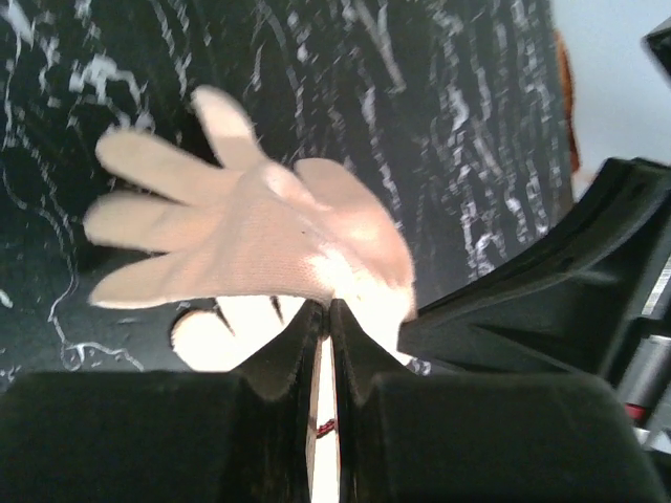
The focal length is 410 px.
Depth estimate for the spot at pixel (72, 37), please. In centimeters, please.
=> 19.9 centimeters
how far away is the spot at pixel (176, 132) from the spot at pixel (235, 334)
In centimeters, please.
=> 12.2 centimeters
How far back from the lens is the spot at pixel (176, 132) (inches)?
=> 9.1 inches
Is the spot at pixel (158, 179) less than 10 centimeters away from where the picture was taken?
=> No
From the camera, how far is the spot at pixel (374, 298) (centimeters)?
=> 17.0 centimeters
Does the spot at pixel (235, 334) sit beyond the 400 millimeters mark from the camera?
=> No
